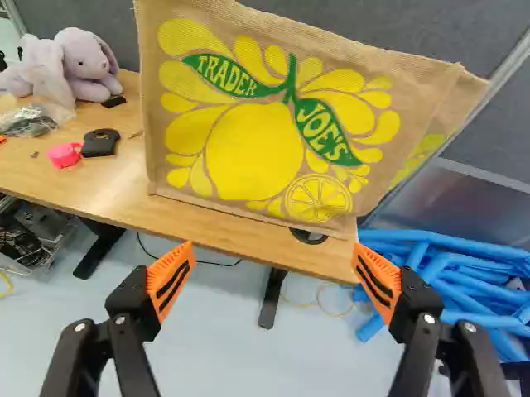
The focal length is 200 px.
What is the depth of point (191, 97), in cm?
30.4
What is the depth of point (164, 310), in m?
0.131
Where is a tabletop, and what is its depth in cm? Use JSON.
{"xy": [190, 222], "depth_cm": 39.4}
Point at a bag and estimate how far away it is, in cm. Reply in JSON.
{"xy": [257, 141], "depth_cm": 34.6}
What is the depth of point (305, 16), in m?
0.576
